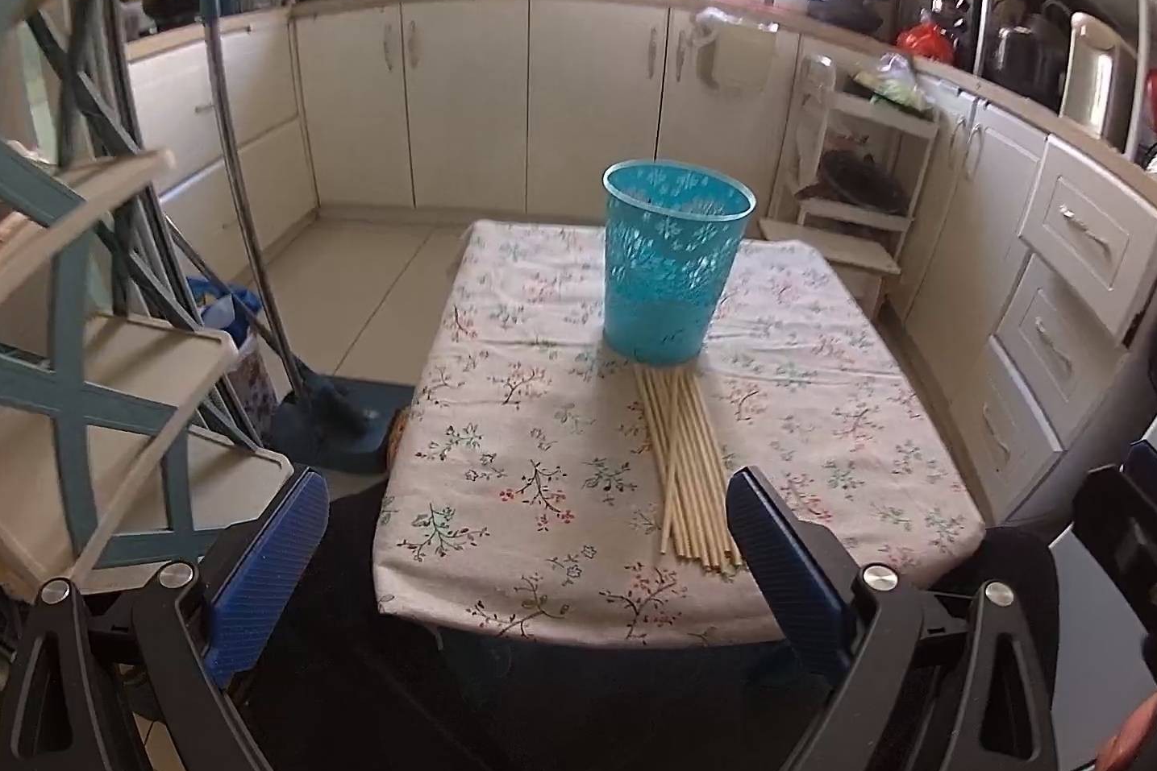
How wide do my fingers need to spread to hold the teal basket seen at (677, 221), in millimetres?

Best guess: 110 mm.

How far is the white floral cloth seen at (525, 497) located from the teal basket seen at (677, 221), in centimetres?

~23.2 cm

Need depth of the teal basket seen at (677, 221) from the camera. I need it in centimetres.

It's roughly 35.6 cm from the lens.

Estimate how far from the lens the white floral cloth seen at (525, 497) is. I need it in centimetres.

About 33.6 cm.

